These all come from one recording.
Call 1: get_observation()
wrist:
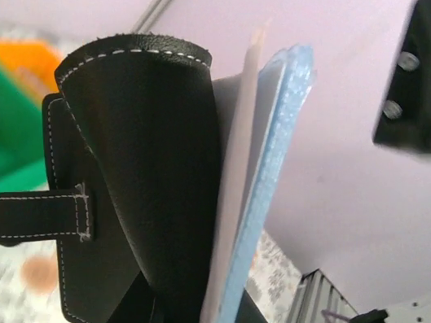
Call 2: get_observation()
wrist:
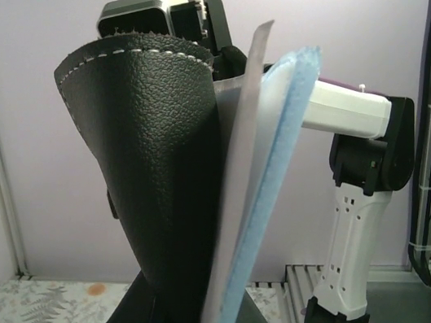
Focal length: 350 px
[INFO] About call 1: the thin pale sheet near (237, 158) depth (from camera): 6.5 cm
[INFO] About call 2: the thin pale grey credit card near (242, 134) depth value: 6.4 cm
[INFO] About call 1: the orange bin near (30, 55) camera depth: 47.4 cm
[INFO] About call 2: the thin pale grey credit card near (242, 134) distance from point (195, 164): 1.2 cm
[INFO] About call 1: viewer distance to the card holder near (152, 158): 6.7 cm
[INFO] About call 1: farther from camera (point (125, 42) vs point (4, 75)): Point (4, 75)
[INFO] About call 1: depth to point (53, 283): 34.4 cm
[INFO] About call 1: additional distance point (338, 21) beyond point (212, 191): 66.7 cm
